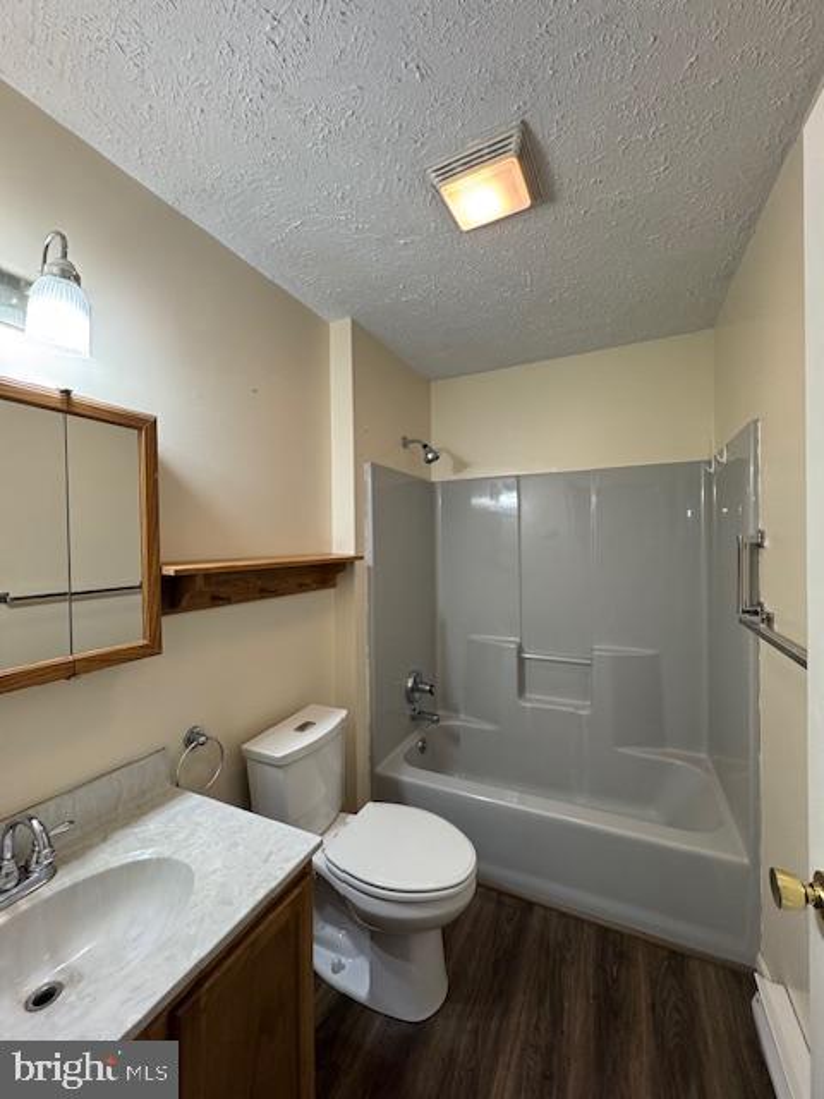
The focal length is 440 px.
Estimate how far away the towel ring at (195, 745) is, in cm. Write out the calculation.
Edges: (201, 727), (186, 788)
Actual size ≈ 18.8 cm
Size in pixels = √((201 - 186)² + (788 - 727)²) = 63 px
Depth = focal length × actual size / size in pixels = 440 × 18.8 / 63 = 131.3 cm
